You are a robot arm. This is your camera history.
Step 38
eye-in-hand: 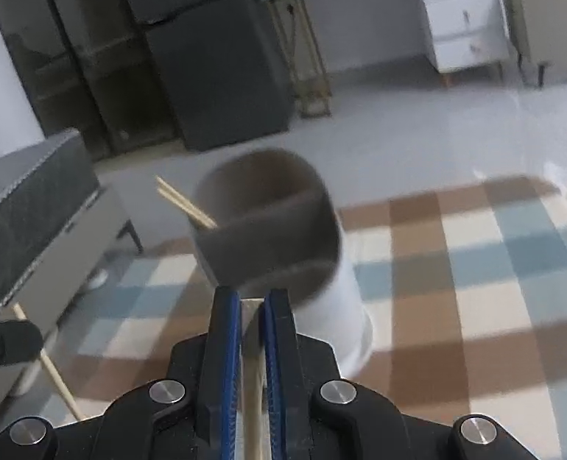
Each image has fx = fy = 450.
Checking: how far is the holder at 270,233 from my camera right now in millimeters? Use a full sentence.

Looking through the camera, the holder at 270,233 is about 350 mm away.

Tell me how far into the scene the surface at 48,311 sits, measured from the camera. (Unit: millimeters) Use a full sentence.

The surface at 48,311 sits 950 mm from the camera.

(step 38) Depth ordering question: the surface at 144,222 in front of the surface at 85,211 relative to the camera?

No.

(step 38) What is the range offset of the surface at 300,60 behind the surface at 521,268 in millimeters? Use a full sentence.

Subtracting the depth of the surface at 521,268 from that of the surface at 300,60 gives 1795 mm.

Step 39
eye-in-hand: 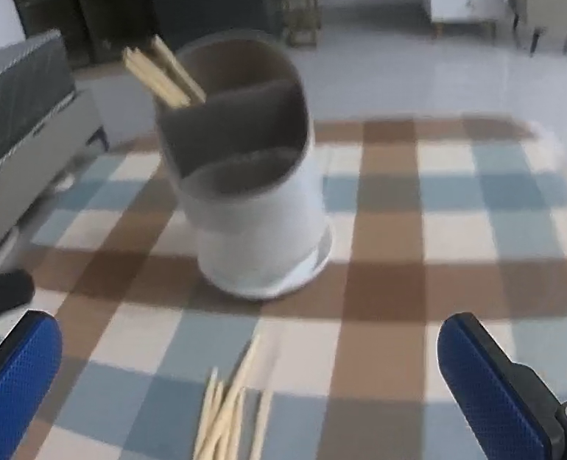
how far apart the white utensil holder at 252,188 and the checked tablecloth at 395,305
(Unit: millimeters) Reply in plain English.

Straight-line distance, the white utensil holder at 252,188 to the checked tablecloth at 395,305: 139 mm.

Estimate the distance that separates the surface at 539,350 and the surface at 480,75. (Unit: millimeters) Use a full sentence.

The distance from the surface at 539,350 to the surface at 480,75 is 1419 mm.

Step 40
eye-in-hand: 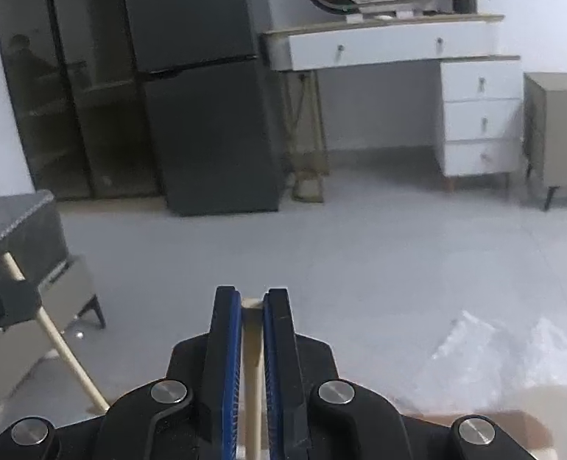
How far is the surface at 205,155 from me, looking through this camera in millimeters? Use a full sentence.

The surface at 205,155 appears at a camera distance of 1808 mm.

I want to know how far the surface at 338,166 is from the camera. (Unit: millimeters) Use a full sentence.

In camera coordinates, the surface at 338,166 has a depth of 2264 mm.

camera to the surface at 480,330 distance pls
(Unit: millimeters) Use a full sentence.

In this image, the depth of the surface at 480,330 is roughly 1069 mm.

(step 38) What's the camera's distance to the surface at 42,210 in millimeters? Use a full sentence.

Looking through the camera, the surface at 42,210 is about 1011 mm away.

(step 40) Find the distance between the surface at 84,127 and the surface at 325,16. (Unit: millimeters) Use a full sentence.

The surface at 325,16 lies at a distance from the surface at 84,127 of about 1256 mm.

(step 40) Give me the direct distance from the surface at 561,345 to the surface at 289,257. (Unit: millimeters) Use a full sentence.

The surface at 561,345 and the surface at 289,257 sit about 930 mm from each other.

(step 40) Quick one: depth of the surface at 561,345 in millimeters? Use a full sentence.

The estimated depth of the surface at 561,345 from the camera is 911 mm.

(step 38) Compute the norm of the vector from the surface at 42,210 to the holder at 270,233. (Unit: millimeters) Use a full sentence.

The direct distance between the surface at 42,210 and the holder at 270,233 works out to 883 mm.

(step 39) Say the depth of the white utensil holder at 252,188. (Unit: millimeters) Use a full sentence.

The white utensil holder at 252,188 lies at roughly 306 mm from the camera.

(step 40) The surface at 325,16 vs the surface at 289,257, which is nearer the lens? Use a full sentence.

Between the surface at 325,16 and the surface at 289,257, the one more in the foreground is the surface at 289,257.

